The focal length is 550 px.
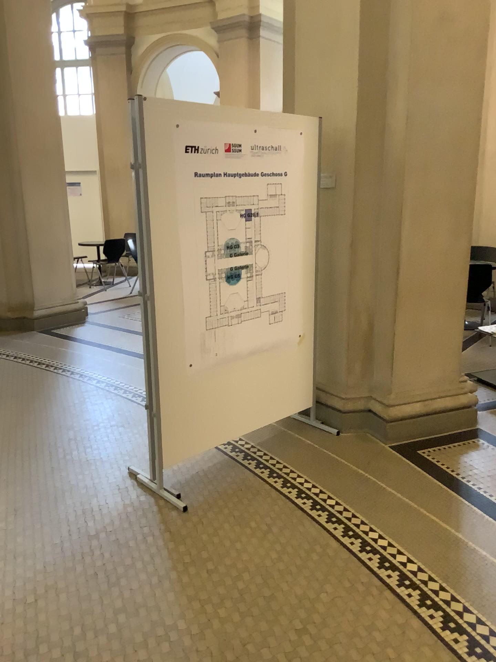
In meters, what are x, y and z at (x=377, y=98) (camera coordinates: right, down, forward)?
(0.75, -1.34, 3.19)

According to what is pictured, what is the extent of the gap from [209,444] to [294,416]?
743mm

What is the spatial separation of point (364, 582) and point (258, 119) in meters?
2.28

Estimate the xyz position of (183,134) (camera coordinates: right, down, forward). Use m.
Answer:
(-0.31, -0.92, 2.60)

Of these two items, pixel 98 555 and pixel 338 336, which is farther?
pixel 338 336

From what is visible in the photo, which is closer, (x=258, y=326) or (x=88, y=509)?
(x=88, y=509)

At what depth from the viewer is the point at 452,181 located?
3.28 metres

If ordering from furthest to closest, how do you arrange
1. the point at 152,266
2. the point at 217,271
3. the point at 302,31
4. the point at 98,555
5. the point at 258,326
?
the point at 302,31
the point at 258,326
the point at 217,271
the point at 152,266
the point at 98,555

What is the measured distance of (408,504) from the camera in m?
2.73

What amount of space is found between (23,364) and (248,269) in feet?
9.44

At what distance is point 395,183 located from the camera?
10.7 ft

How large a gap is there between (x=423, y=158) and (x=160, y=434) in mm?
2136

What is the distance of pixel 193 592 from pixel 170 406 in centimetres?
92

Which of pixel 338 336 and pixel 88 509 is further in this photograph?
pixel 338 336

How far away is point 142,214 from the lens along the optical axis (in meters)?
2.56

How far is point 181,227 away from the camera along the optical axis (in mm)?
2664

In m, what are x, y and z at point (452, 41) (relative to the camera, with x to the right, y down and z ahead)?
(1.13, -1.59, 3.04)

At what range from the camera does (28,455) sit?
3.33 meters

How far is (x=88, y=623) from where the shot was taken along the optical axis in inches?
79.1

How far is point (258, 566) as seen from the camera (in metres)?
2.31

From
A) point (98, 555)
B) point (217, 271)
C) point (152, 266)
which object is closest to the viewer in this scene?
point (98, 555)

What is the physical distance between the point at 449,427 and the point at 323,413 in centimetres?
81

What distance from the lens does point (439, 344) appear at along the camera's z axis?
3.52 metres
